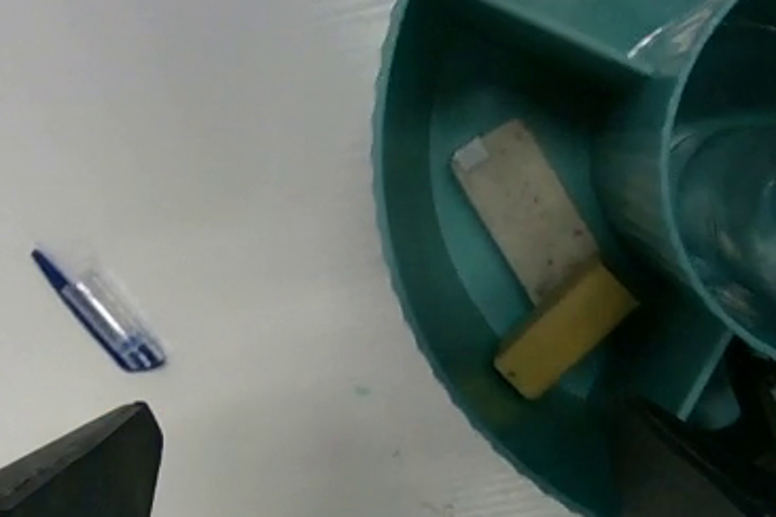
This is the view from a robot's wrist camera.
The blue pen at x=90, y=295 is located 6 in from the end effector's fingertips.
